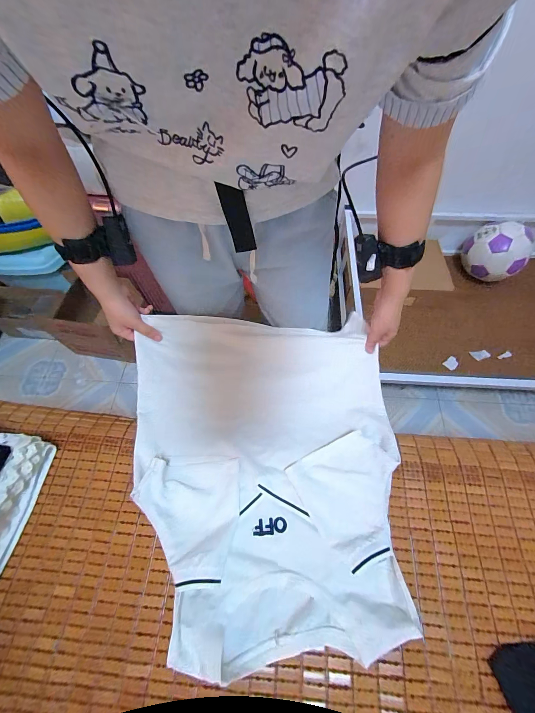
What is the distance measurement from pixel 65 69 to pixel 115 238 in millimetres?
268

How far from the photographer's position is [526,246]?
3.194ft

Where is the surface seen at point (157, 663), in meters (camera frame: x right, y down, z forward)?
(-0.143, 0.399, 0.372)

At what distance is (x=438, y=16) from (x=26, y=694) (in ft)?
2.56

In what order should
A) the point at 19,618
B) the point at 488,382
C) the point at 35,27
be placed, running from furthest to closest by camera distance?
the point at 488,382
the point at 19,618
the point at 35,27

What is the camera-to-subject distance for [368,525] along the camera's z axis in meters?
0.42

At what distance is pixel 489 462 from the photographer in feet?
1.59

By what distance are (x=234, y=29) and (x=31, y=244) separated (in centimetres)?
114.8

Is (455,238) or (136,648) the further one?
(455,238)

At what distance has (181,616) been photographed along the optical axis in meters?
0.38

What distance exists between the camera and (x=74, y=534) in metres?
0.44

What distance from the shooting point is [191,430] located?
1.642 ft

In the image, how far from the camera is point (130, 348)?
1.00 metres

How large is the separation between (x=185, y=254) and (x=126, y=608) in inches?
20.57

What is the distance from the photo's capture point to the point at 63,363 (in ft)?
3.80

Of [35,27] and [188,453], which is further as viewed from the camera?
[188,453]

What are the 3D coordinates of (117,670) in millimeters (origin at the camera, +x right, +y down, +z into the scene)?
(-194, 408, 371)

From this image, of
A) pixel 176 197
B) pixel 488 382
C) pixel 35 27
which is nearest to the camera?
pixel 35 27

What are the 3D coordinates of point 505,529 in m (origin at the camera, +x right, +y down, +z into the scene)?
(0.370, 0.268, 0.444)

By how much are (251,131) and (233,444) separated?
427 millimetres

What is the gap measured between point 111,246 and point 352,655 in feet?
2.13

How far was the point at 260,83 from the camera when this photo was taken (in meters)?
0.21

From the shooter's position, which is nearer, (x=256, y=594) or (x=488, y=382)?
(x=256, y=594)
